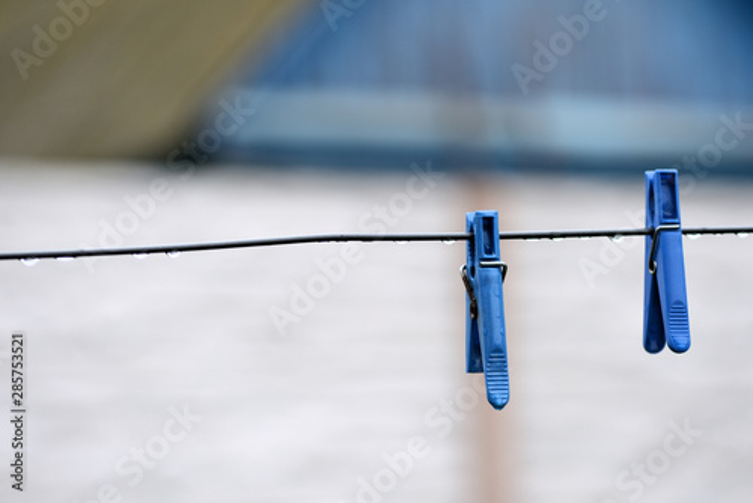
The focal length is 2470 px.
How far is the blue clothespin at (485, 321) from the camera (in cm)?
96.5
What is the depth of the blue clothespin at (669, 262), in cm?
98.5
